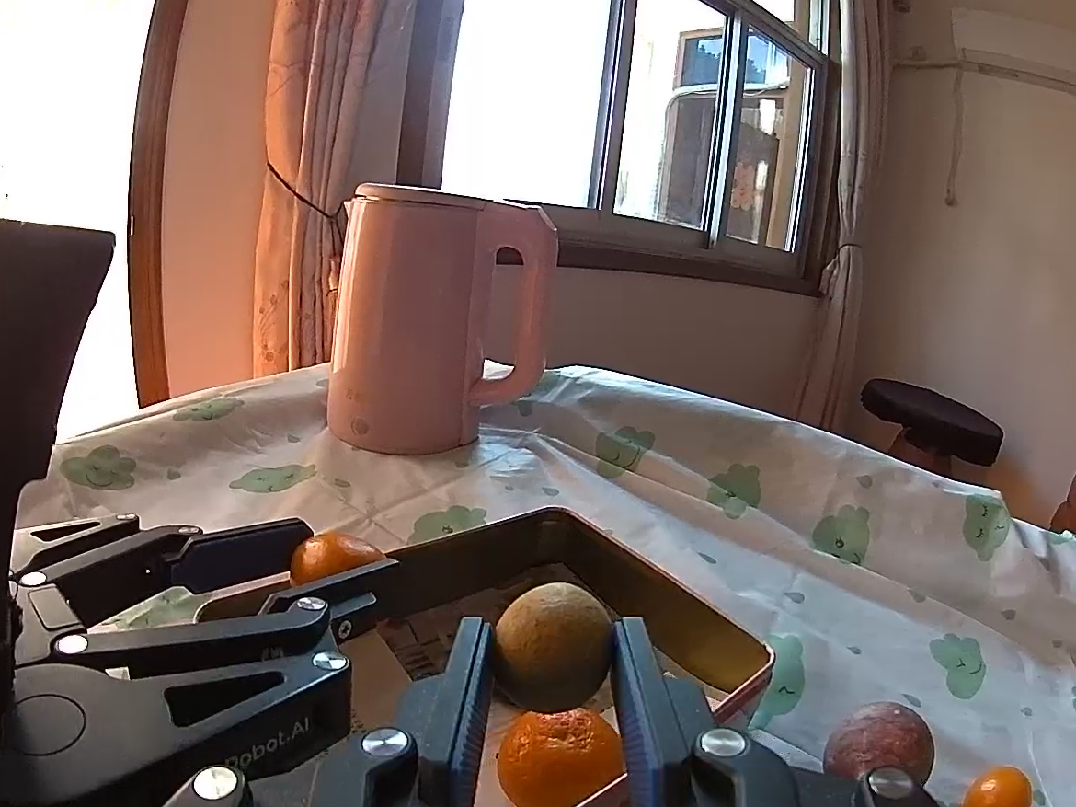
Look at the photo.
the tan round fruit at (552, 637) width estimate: 2cm
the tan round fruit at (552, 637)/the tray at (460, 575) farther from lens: the tray
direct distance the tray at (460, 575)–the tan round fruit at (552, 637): 18cm
